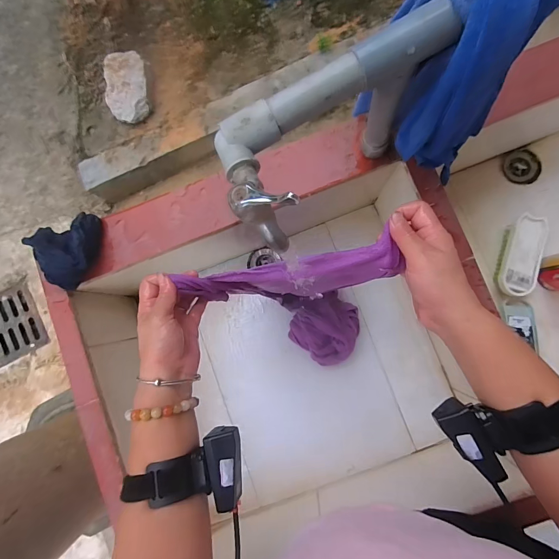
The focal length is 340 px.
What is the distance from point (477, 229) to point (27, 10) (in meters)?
1.88

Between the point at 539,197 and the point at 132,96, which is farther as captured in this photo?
the point at 132,96

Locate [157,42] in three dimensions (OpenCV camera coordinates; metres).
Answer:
(-0.530, -1.031, 1.462)

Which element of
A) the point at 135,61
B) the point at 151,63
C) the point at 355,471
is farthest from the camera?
the point at 151,63

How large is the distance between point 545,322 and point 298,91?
0.59 m

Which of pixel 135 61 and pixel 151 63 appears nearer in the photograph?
pixel 135 61

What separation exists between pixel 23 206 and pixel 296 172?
159.4 centimetres

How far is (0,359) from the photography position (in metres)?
1.56

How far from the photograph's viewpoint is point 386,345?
0.62m

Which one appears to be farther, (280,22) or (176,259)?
(280,22)

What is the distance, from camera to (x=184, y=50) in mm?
1415

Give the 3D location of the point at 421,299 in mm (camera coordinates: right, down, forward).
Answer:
(132, 19, 313)

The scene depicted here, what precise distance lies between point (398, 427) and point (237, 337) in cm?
33.6

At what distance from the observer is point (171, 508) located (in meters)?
0.30

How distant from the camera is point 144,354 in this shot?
13.34 inches

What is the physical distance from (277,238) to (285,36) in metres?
1.42

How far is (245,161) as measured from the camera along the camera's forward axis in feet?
0.94

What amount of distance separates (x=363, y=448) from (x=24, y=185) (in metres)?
1.73

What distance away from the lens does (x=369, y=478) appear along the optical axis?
23.69 inches

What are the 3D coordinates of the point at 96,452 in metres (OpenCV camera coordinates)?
(-0.252, 0.239, 0.464)

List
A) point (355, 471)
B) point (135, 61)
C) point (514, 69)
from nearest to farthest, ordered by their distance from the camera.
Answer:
1. point (514, 69)
2. point (355, 471)
3. point (135, 61)

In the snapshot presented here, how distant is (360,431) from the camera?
0.62 metres

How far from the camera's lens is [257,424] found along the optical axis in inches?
24.72
